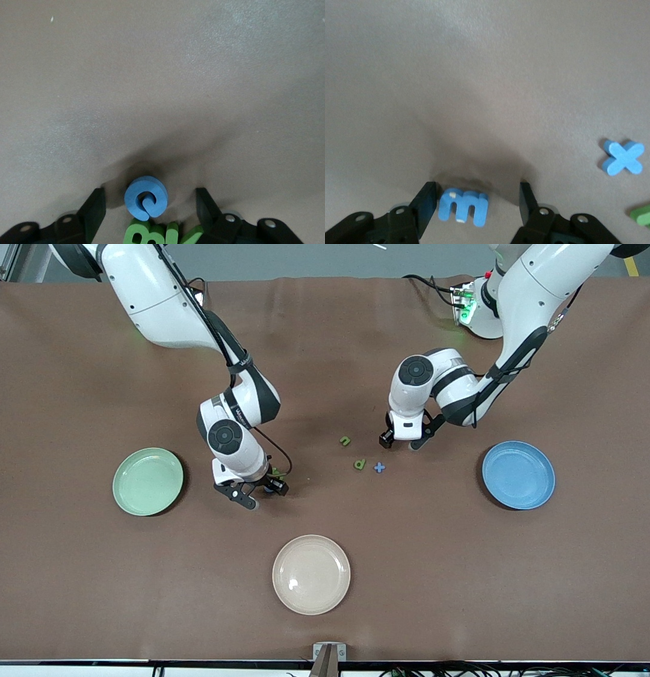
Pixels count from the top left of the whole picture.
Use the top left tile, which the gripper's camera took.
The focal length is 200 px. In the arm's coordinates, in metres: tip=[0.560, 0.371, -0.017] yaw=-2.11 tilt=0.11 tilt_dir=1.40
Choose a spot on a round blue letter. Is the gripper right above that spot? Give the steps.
Round blue letter: at (146, 197)
Spot straight below the gripper: (150, 194)
Error right in the image ≈ -0.001 m
Error up in the image ≈ 0.005 m
Image right, in the arm's axes = (cos(yaw), sin(yaw)) = (cos(-2.11), sin(-2.11)) = (-0.513, -0.858)
Image up, in the arm's axes = (-sin(yaw), cos(yaw)) = (0.858, -0.513)
Move = error right × image right + error up × image up = -0.001 × (-0.513, -0.858) + 0.005 × (0.858, -0.513) = (0.005, -0.002) m
Target = tip + move = (0.560, 0.371) + (0.005, -0.002) = (0.565, 0.369) m
Distance to move = √(0.005² + (-0.002)²) = 0.005 m
Lined up (within 0.02 m)? 0.005 < 0.02, so yes
